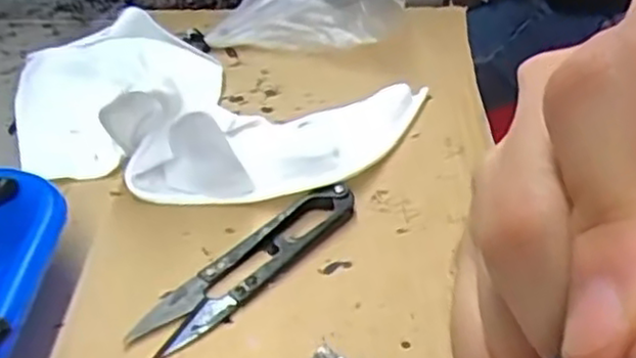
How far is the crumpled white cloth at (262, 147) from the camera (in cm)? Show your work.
Endpoints: (99, 115), (421, 108)
Real size ≈ 14.0 cm
Size in the image = √((421 − 99)² + (115 − 108)²) = 322 px
Focal length ≈ 740 px
Depth = focal length × real size / size in the image = 740 × 14.0 / 322 = 32.2 cm
